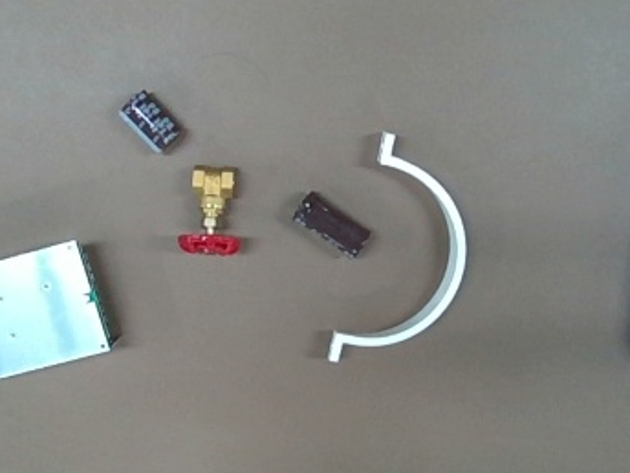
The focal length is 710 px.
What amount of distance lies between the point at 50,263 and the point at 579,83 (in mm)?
464

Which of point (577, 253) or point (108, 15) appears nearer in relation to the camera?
point (108, 15)

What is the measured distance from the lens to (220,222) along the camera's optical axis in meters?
0.614

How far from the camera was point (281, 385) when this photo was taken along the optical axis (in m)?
0.636

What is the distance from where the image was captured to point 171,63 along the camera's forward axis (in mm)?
593

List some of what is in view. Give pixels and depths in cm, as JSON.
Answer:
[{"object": "capacitors", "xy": [151, 120], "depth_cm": 57.6}, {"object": "brass valve", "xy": [211, 202], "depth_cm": 58.4}]

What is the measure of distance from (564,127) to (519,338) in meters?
0.185

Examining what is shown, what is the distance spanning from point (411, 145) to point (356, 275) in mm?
120

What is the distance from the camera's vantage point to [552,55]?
0.609m

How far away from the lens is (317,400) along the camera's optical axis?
0.640 meters

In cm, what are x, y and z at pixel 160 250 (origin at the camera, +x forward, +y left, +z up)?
(61.4, 13.6, -1.2)

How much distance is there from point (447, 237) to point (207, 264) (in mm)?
209

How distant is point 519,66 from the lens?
1.998 ft

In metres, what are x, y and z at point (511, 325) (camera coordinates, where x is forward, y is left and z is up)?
(0.639, -0.172, -0.079)

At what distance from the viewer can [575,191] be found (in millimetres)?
626

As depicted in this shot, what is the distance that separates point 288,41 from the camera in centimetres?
59.6

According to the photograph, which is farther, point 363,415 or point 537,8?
point 363,415
